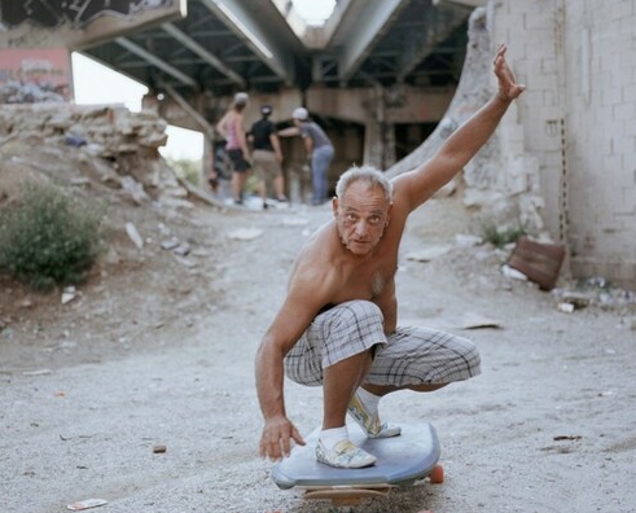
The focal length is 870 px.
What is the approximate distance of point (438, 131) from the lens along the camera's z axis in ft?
38.9

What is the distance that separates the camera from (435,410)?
204 inches

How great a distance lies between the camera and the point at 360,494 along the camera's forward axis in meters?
2.98

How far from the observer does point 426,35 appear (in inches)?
751

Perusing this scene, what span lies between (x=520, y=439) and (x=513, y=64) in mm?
7227

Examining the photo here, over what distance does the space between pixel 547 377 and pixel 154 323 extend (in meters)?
4.22

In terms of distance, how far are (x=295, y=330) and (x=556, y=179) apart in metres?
8.01

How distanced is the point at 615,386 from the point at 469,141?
2668mm

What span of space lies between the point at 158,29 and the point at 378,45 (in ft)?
18.6

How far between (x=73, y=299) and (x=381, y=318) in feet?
21.5

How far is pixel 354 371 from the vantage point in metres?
3.08

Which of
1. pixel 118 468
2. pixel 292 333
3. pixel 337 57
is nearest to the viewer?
pixel 292 333

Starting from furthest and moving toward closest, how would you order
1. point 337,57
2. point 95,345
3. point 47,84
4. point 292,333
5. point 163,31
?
point 337,57 → point 163,31 → point 47,84 → point 95,345 → point 292,333

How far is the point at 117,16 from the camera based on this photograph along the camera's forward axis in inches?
624

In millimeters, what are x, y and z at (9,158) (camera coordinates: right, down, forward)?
(-3832, -1215, 10803)

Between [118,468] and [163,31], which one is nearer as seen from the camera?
[118,468]

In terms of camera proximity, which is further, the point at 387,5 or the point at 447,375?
the point at 387,5

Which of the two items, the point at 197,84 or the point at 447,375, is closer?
the point at 447,375

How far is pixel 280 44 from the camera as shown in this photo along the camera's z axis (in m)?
23.5

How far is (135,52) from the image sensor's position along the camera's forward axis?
22.1 m

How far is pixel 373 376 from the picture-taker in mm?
3465

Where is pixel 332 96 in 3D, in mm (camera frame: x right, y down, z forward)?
(443, -4964, 26918)

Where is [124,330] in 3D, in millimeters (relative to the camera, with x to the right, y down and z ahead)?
(-1915, 739, 8601)
